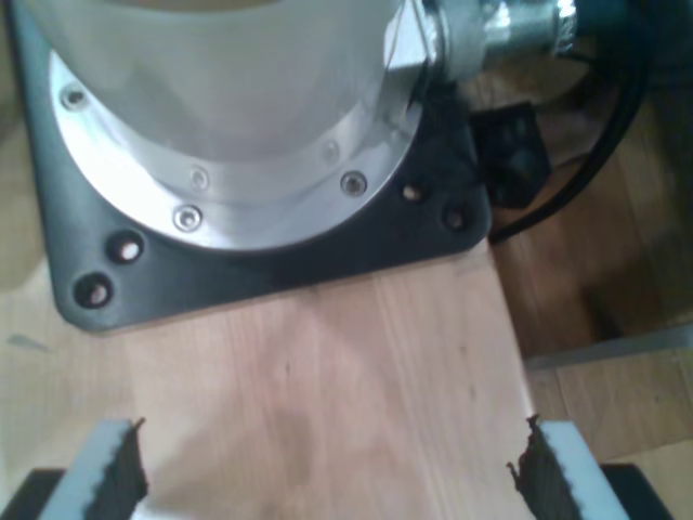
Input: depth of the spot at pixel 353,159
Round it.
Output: approx. 0.22 m
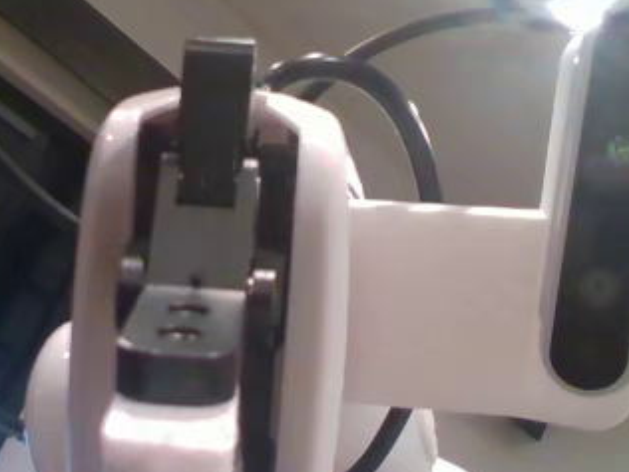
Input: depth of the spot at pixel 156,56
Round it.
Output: approx. 2.56 m
